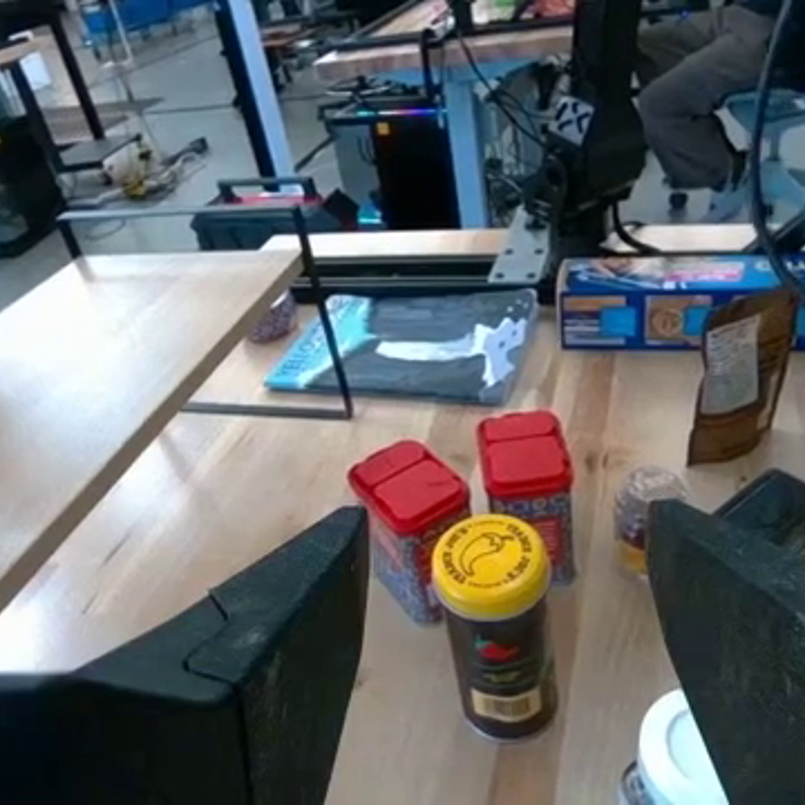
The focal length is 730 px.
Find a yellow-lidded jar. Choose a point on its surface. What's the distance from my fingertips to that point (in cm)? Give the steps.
Where the fingertips would meet: pixel (501, 535), depth ≈ 11.0 cm
Yellow-lidded jar: pixel (493, 622), depth ≈ 29.4 cm
Ahead = object depth - fingertip depth = 29.4 - 11.0 = 18.4 cm
Right of the fingertips ≈ 1.4 cm
Down from the fingertips ≈ 6.8 cm
Straight-line distance = sqrt(ahead^2 + right^2 + down^2) = sqrt(18.4^2 + 1.4^2 + 6.8^2) = 19.7 cm
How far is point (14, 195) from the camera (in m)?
3.547
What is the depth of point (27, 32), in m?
3.834
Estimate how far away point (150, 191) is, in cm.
386.9
